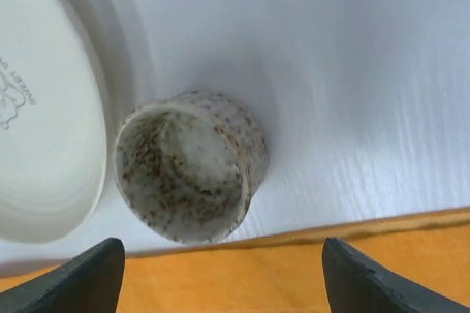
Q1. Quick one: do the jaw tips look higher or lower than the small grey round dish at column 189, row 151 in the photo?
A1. lower

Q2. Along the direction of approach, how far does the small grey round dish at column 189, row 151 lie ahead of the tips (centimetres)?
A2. 7.5

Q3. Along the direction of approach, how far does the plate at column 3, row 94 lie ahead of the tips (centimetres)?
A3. 12.8

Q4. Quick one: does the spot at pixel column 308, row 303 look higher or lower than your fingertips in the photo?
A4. lower

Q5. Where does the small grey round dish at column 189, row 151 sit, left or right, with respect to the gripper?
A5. left

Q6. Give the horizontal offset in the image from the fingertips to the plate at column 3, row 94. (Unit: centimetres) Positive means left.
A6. +14.0

